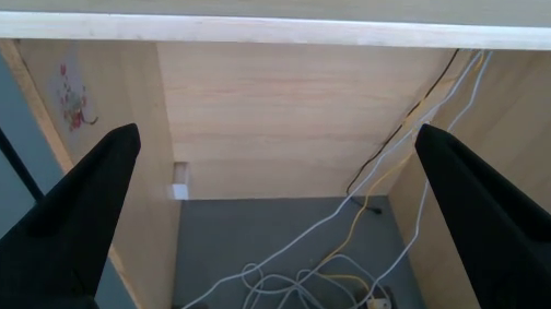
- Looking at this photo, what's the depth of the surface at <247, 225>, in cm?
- 116.5 cm
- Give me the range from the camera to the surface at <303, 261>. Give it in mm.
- 1122 mm
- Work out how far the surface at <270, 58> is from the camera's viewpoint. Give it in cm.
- 82.4 cm
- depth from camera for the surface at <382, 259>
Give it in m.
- 1.160 m
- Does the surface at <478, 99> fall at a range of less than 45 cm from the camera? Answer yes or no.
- No
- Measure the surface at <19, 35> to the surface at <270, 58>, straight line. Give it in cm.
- 63.1 cm
